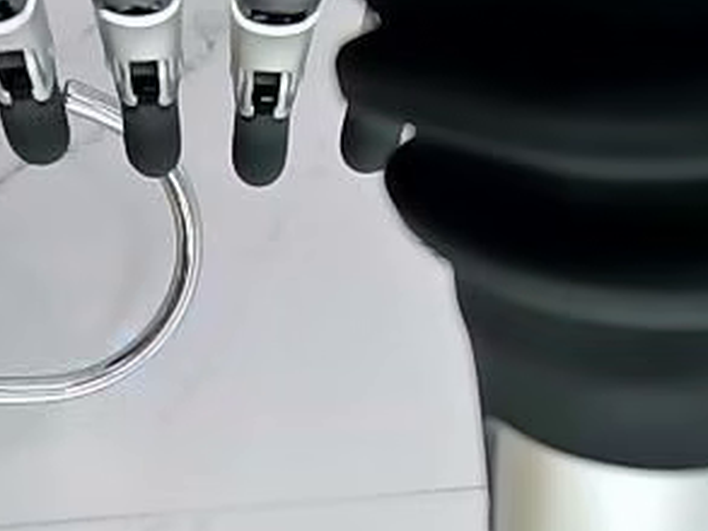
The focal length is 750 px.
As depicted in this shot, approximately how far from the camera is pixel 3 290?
22.66 inches

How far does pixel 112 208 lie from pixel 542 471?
591 millimetres

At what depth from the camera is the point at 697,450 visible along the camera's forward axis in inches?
2.49

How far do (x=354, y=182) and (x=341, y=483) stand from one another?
29.0 cm

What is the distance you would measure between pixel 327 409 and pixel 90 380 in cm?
24.9

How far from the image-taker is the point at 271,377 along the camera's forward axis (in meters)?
0.680

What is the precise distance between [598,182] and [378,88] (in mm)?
22

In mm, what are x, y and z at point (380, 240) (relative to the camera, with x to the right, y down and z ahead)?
(23, -22, 729)

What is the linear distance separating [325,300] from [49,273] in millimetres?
249

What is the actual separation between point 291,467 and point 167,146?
0.559 meters

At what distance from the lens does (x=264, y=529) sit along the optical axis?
0.679m

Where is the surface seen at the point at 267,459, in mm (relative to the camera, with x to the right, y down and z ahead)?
(-83, 182, 679)

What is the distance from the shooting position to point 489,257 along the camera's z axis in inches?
2.48

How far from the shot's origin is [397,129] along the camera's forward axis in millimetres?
142

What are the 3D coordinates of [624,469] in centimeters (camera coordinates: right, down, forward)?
(2.3, 1.7, 6.5)

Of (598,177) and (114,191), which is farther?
(114,191)

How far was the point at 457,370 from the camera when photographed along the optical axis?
0.773 metres

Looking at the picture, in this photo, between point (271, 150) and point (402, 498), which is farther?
point (402, 498)

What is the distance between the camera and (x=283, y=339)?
2.245 feet

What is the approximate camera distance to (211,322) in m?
0.654

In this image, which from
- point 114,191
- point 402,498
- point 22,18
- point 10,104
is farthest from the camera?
point 402,498

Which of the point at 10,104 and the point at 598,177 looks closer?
the point at 598,177

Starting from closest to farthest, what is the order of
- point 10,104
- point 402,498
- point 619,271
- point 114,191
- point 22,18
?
point 619,271 < point 22,18 < point 10,104 < point 114,191 < point 402,498
